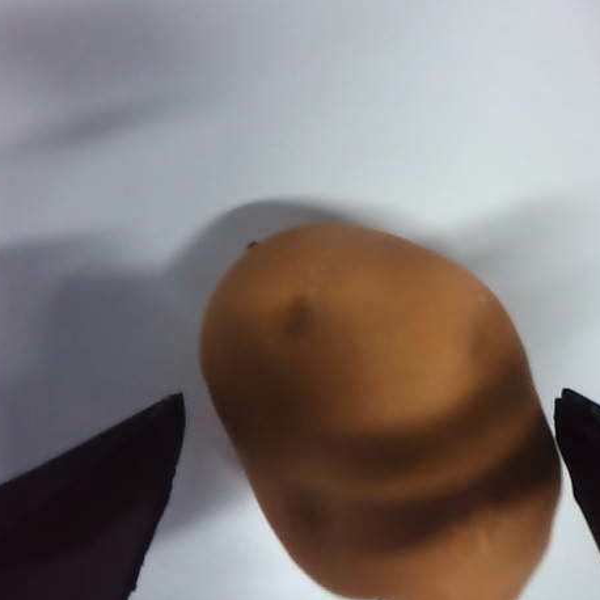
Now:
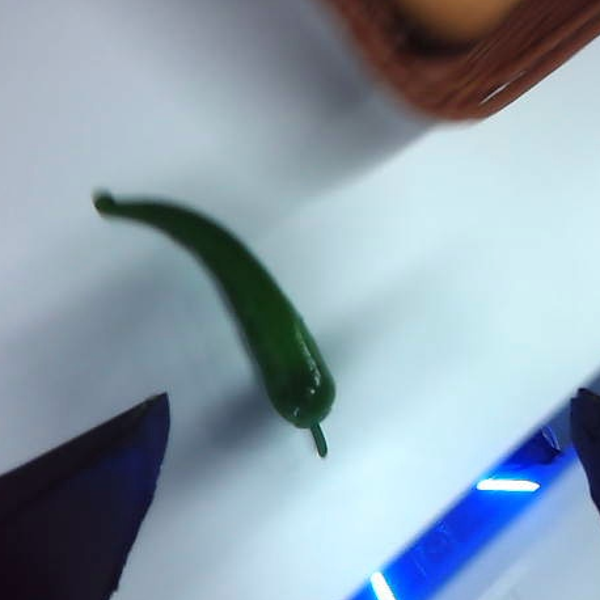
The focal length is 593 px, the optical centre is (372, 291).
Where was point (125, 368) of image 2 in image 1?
out of view
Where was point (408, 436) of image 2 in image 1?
out of view
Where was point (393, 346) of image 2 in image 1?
out of view
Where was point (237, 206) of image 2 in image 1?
out of view
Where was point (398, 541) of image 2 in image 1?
out of view
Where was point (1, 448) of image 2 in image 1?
out of view
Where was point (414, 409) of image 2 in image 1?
out of view
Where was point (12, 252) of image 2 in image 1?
out of view
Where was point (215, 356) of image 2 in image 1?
out of view
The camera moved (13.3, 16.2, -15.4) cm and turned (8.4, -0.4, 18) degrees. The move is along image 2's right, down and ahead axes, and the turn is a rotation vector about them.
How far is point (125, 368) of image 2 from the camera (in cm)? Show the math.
Same point in image 1: out of view, so can't triangulate
Depth ≈ 28.2 cm
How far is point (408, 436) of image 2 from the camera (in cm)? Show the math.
Same point in image 1: out of view, so can't triangulate
Depth ≈ 30.5 cm
